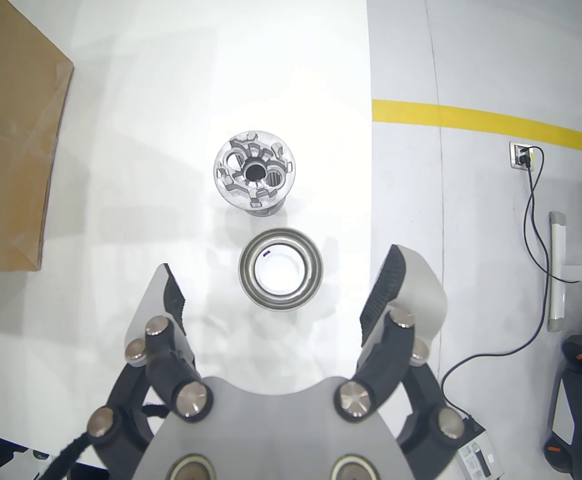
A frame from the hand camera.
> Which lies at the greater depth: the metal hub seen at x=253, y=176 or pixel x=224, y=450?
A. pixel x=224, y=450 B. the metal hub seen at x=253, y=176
B
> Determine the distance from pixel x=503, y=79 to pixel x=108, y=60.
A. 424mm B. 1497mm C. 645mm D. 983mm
B
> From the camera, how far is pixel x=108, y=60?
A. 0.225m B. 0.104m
A
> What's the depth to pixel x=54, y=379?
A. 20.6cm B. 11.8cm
A
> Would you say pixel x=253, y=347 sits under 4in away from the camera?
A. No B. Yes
A
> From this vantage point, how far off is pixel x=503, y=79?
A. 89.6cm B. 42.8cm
A
